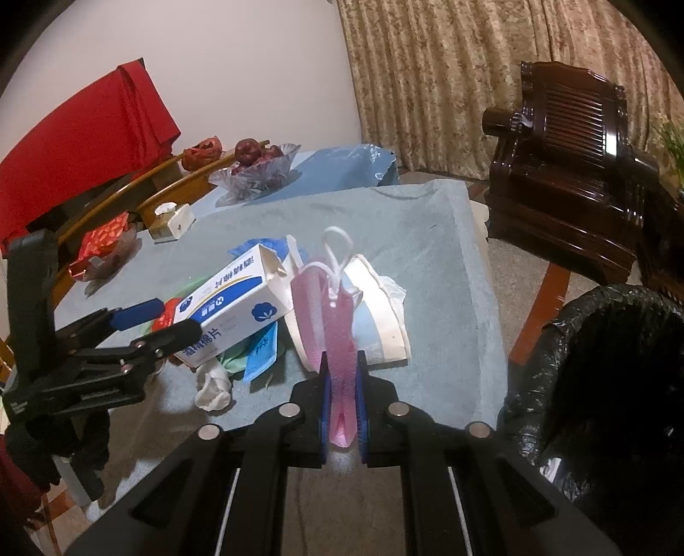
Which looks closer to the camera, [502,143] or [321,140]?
[502,143]

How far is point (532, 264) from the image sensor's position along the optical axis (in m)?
0.92

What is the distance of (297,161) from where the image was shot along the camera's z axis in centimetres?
83.0

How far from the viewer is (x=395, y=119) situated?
1902 mm

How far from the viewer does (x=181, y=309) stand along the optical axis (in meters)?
0.20

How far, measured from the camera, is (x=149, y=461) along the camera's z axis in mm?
148

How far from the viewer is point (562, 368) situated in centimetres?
12.2

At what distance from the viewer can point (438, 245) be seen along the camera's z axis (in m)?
0.26

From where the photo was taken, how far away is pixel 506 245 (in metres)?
1.06

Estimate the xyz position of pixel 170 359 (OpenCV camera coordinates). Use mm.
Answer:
(-190, 76, 239)

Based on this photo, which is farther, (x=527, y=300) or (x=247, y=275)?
(x=527, y=300)

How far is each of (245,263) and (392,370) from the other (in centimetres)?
13.7

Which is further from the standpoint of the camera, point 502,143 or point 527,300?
point 502,143

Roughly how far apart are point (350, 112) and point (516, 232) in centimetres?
187.9

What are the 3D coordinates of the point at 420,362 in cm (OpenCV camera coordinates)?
(5.7, 5.3, 18.3)

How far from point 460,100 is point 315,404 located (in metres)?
2.16

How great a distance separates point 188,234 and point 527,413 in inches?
25.92

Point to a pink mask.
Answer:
[332,324]
